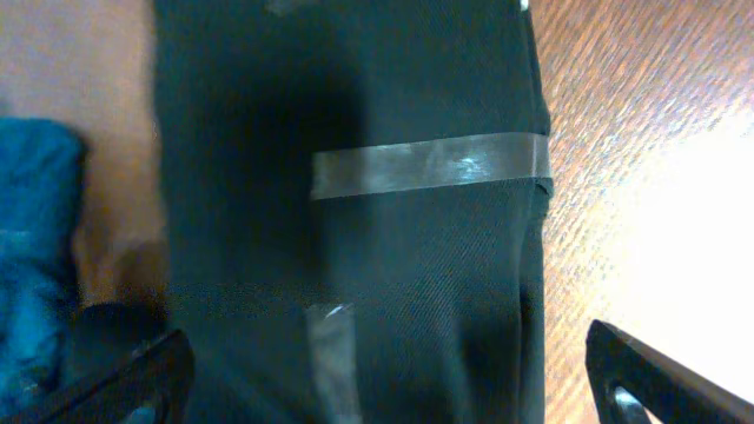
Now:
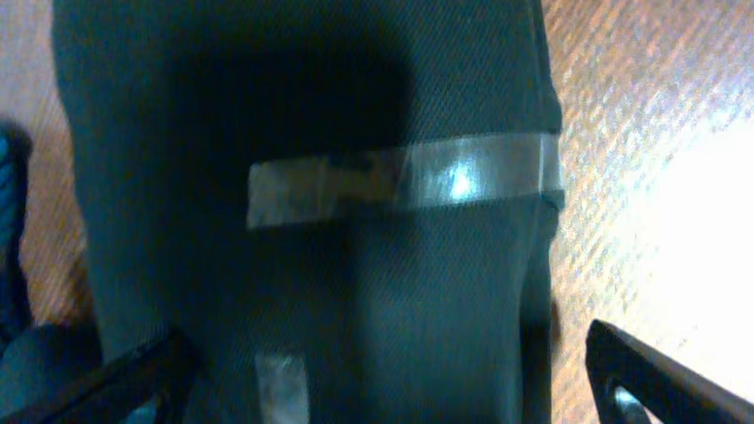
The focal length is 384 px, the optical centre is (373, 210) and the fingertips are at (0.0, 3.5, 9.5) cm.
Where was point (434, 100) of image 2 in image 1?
[452, 109]
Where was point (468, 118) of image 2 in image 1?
[477, 122]
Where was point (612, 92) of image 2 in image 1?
[591, 104]
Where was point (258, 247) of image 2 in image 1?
[320, 217]
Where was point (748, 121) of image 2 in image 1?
[696, 130]
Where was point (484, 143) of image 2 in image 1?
[490, 140]
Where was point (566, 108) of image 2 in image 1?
[554, 116]
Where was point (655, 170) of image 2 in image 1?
[626, 165]
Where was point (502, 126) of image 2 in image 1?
[504, 128]
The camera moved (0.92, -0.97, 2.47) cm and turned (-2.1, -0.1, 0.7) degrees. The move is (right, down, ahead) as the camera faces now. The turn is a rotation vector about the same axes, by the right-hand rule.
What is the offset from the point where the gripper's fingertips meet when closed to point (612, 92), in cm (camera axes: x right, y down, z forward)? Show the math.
Match in image 1: (591, 104)
Lens distortion: small
Corrected for the turn = (591, 104) rotated by (2.1, 0.1, -0.7) degrees = (593, 86)
Parallax in x = 593 − 612 = -19 px
Pixels from centre = 593 − 373 = 220 px
Depth = (focal length × move right − pixels from centre × move ahead) ÷ parallax = (384 × 0.92 − 220 × 2.47) ÷ (-19) = (353.28 − 543.4) ÷ (-19) = -190.12 ÷ (-19) = 10.0 cm
Right of the camera = (x − centre x) × depth ÷ focal length = (612 − 373) × 10.0 ÷ 384 = 6.2 cm
Down from the camera = (y − centre y) × depth ÷ focal length = (92 − 210) × 10.0 ÷ 384 = -3.1 cm
From the fingertips = (right, down, depth) − fingertips = (6.2, -3.1, 10.0) − (0.0, 3.5, 9.5) = (6.2, -6.6, 0.5) cm
Between the fingers? no
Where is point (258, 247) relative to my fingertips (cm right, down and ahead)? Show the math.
Match in image 1: (320, 217)
Lens distortion: small
Corrected for the turn = (320, 217) rotated by (2.1, 0.1, -0.7) degrees = (321, 204)
Parallax in x = 321 − 258 = 63 px
Pixels from centre = 321 − 373 = -52 px
Depth = (focal length × move right − pixels from centre × move ahead) ÷ parallax = (384 × 0.92 − (-52) × 2.47) ÷ 63 = (353.28 − (-128.44)) ÷ 63 = 481.72 ÷ 63 = 7.6 cm
Right of the camera = (x − centre x) × depth ÷ focal length = (258 − 373) × 7.6 ÷ 384 = -2.3 cm
Down from the camera = (y − centre y) × depth ÷ focal length = (247 − 210) × 7.6 ÷ 384 = 0.7 cm
From the fingertips = (right, down, depth) − fingertips = (-2.3, 0.7, 7.6) − (0.0, 3.5, 9.5) = (-2.3, -2.8, -1.9) cm
Between the fingers? no
